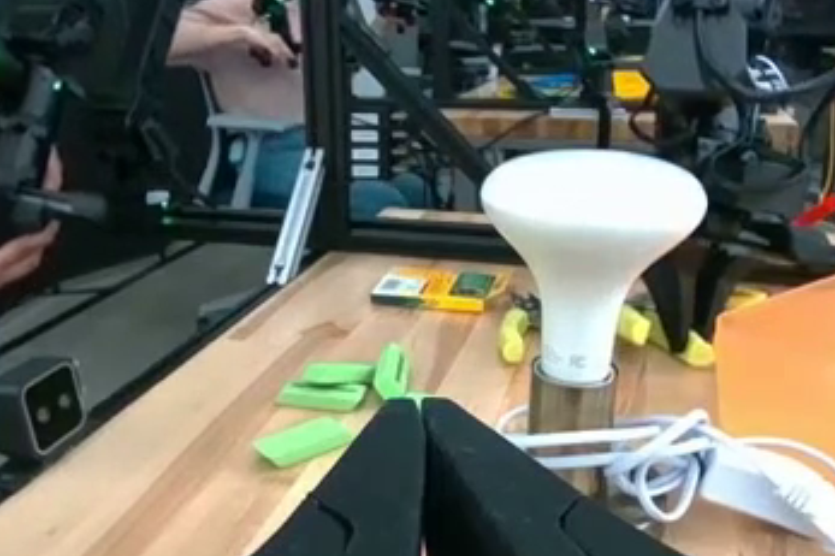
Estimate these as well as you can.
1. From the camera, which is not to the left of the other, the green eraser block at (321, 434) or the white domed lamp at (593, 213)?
the white domed lamp
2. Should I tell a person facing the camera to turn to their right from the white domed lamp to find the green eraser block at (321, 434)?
yes
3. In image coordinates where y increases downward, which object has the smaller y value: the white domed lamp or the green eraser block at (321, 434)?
the white domed lamp
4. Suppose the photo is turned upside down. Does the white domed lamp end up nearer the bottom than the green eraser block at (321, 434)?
yes
